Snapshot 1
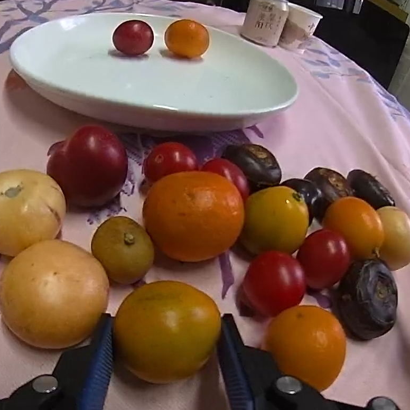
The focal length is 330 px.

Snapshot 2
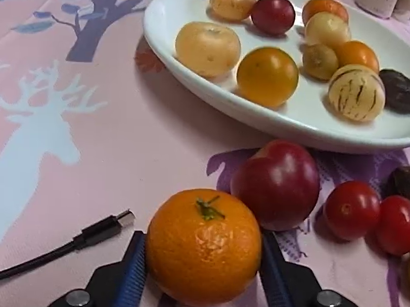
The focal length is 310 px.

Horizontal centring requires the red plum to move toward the left.
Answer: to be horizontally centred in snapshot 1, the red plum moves right.
